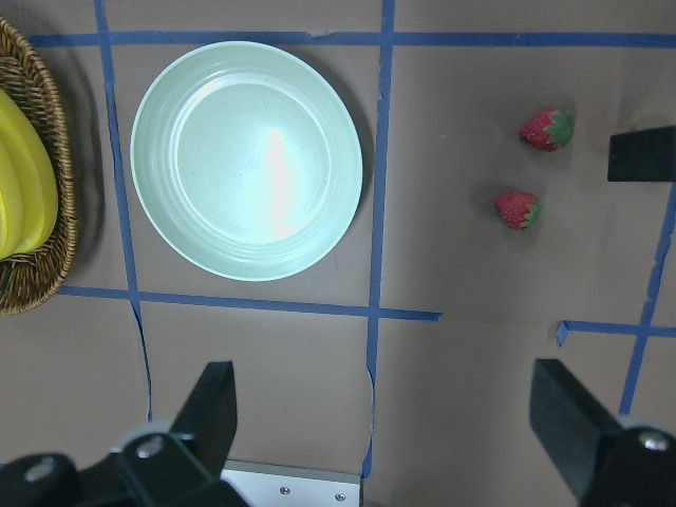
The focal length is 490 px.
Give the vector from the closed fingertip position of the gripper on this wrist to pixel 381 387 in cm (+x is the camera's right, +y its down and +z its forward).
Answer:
(2.4, 9.4, 32.5)

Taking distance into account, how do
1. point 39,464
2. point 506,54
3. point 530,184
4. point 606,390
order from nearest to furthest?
point 39,464, point 506,54, point 530,184, point 606,390

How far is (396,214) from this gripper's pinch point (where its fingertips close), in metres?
0.280

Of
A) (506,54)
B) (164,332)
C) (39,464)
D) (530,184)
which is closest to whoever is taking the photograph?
(39,464)

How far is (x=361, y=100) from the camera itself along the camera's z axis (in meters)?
0.402

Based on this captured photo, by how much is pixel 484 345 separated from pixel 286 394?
7.92 inches

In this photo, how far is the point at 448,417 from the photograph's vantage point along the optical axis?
19.10 inches

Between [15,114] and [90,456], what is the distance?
38.0 cm

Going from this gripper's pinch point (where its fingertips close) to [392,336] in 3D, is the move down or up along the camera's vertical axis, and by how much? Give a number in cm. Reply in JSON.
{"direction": "down", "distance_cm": 4.1}

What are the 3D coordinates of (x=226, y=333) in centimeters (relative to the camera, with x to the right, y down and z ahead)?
(-11.8, 8.0, 48.6)

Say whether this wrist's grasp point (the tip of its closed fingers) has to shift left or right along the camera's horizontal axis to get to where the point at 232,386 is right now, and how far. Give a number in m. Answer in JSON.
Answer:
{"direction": "left", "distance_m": 0.044}

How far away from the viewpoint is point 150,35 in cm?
40.6

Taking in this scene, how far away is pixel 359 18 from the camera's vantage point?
38.3cm

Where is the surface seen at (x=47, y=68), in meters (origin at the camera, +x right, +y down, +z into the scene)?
(-0.239, -0.147, 0.393)

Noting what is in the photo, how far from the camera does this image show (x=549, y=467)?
0.489 metres

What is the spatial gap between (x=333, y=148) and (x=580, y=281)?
0.789 feet

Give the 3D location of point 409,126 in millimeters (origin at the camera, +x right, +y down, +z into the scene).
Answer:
(52, -103, 403)

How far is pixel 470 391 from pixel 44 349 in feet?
1.448

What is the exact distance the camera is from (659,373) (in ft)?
1.454

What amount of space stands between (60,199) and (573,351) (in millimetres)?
481

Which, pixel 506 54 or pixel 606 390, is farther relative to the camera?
pixel 606 390

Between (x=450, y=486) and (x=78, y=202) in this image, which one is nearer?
(x=78, y=202)

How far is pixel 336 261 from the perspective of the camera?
448 millimetres

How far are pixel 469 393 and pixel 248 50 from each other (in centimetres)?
36.2

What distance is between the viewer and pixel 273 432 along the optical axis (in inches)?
20.37

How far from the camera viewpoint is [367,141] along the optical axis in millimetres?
411

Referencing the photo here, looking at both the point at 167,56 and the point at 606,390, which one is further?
the point at 606,390
